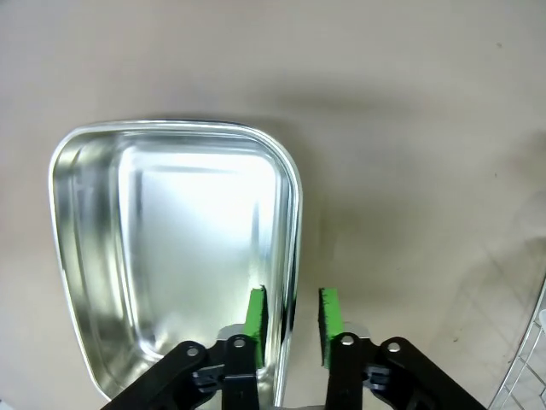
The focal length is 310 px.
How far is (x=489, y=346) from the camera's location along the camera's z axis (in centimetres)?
18.9

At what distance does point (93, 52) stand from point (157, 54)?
52 millimetres

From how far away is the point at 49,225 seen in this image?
0.198 metres

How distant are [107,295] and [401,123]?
20.7 centimetres

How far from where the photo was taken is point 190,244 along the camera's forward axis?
175mm

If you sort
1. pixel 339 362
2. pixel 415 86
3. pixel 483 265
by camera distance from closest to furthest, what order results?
pixel 339 362
pixel 415 86
pixel 483 265

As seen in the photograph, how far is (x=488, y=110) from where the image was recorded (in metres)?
0.151

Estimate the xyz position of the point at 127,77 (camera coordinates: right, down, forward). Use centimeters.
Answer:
(-9.1, -8.5, 16.6)

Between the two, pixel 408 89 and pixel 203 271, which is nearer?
pixel 408 89

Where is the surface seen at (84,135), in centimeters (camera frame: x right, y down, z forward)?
(-9.6, -4.0, 13.5)

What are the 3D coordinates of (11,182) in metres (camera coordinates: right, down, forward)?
(-0.220, -0.026, 0.193)

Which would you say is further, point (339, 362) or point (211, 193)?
point (211, 193)

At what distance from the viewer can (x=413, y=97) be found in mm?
155

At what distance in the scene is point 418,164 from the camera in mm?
164

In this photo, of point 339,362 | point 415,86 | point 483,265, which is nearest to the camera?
point 339,362

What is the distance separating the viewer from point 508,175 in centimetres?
15.8

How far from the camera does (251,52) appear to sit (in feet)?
0.517

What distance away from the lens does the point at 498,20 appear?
134mm

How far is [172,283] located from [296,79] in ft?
0.461

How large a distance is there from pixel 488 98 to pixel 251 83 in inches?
5.71

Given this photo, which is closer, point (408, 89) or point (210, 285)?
point (408, 89)

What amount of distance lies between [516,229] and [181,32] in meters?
0.251
